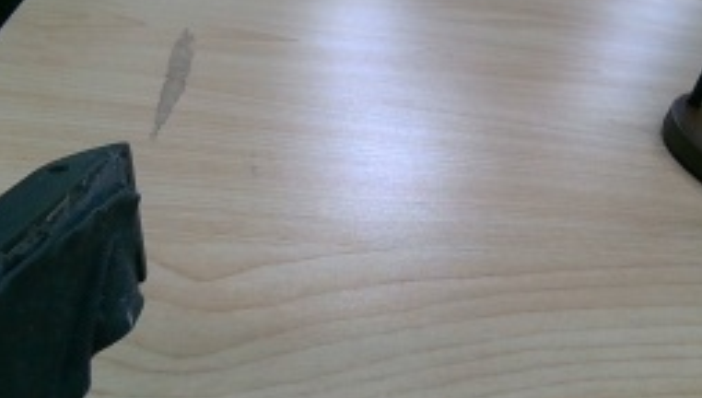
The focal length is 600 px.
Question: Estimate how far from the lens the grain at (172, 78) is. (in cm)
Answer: It's roughly 24.7 cm from the lens.

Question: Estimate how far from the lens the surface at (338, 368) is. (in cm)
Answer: It's roughly 15.2 cm from the lens.

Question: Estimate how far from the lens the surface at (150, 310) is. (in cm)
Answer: It's roughly 15.6 cm from the lens.

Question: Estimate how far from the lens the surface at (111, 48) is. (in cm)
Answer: It's roughly 25.9 cm from the lens.

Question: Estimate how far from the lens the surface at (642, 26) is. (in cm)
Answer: It's roughly 42.2 cm from the lens.

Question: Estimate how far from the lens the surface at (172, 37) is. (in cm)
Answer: It's roughly 27.6 cm from the lens.

